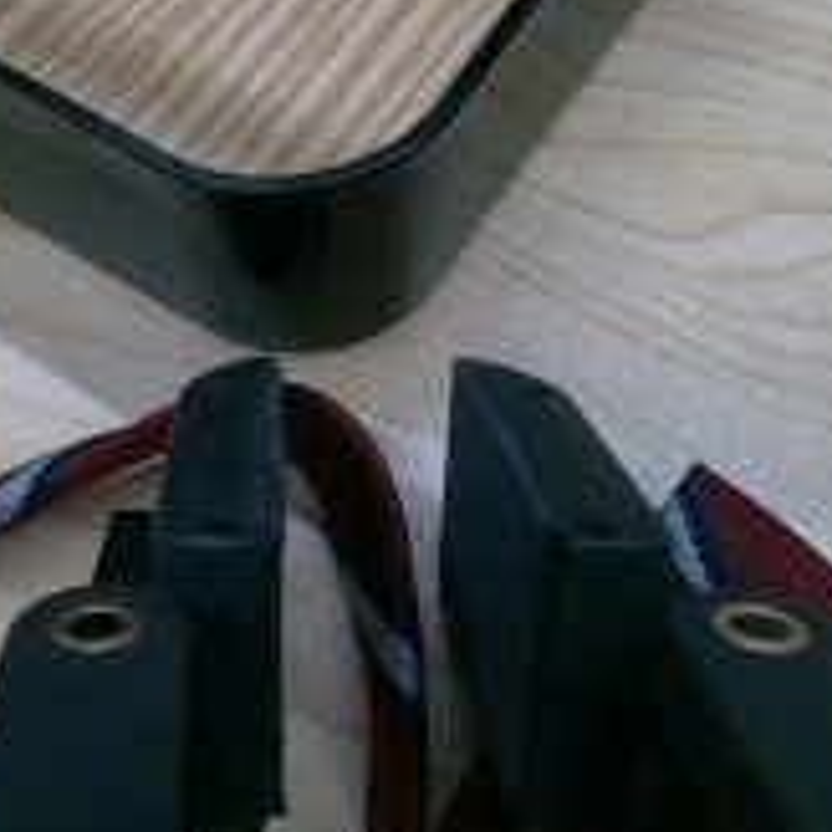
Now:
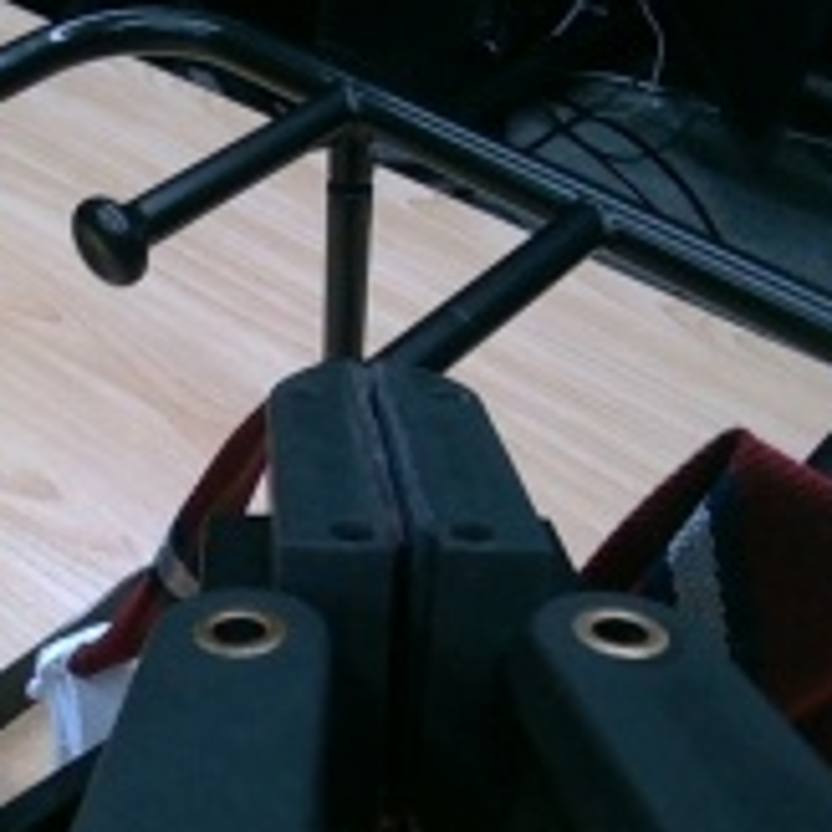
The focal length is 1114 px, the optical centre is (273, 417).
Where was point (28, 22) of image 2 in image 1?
out of view
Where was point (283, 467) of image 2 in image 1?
on the gripper
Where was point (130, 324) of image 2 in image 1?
out of view
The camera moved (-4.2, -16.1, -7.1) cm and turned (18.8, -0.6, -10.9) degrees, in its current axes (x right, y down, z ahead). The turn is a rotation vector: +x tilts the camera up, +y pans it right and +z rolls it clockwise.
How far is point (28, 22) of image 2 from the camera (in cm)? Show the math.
In image 1: out of view, so can't triangulate
Depth: about 61.6 cm
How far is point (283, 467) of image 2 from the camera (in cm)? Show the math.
In image 1: it moves with the camera, so can't triangulate
Depth: about 9.2 cm
